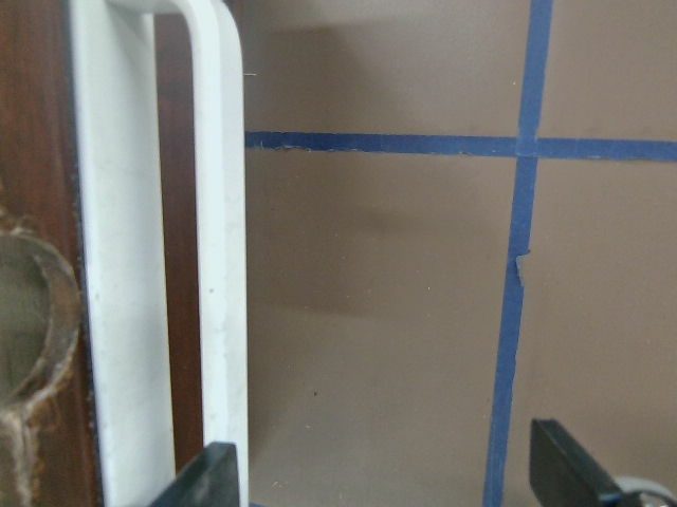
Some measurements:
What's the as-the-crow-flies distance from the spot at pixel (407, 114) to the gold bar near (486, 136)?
This photo doesn't show any gold bar.
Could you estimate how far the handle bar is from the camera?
14.5 cm
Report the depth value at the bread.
I can't find the bread in this picture.
